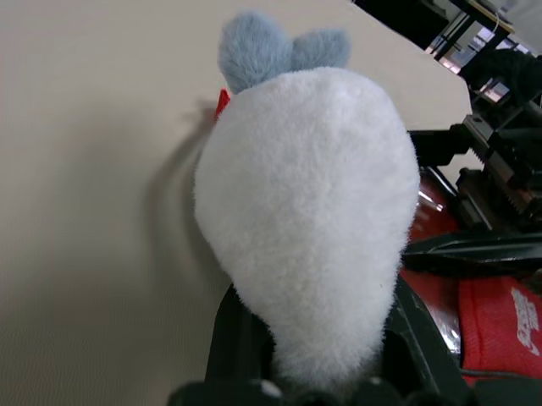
The true width of the plush toy is 4.5 centimeters.
From the lens, the plush toy is about 5.7 centimeters away.
